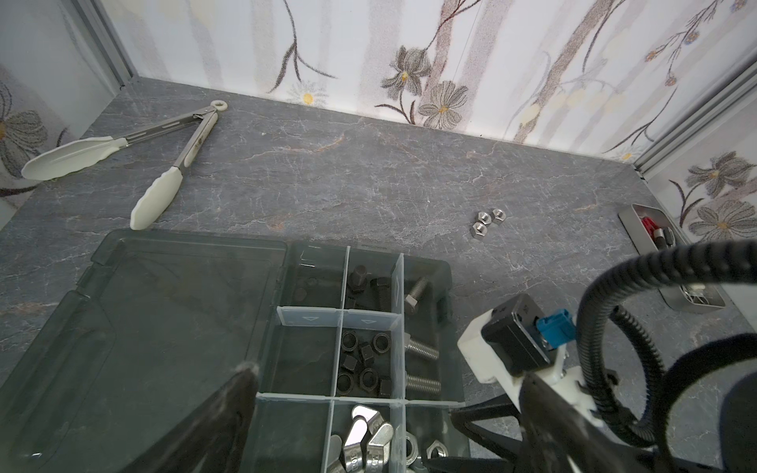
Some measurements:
### Trimming the picture strip by strip from its bottom, does the silver nut @ <479, 229> survive longer than the screw @ <416, 347>?
yes

### To focus on the screw @ <416, 347> instead of the silver nut @ <479, 229>, should a photographer set the lens farther or nearer?
nearer

### Suppose you skip the screw @ <416, 347> except when it is farther from the camera than the silver nut @ <479, 229>. Do you skip the screw @ <416, 347>?
yes

### Sliding the camera sideways to centre the dark grey plastic organiser tray @ <177, 308>, which way should it move, right or left?
left

### In a Cartesian frame with y pointing up over the image, would subtracting the y of the screw @ <416, 347> from the y of the silver nut @ <479, 229> give a negative or positive number?
positive

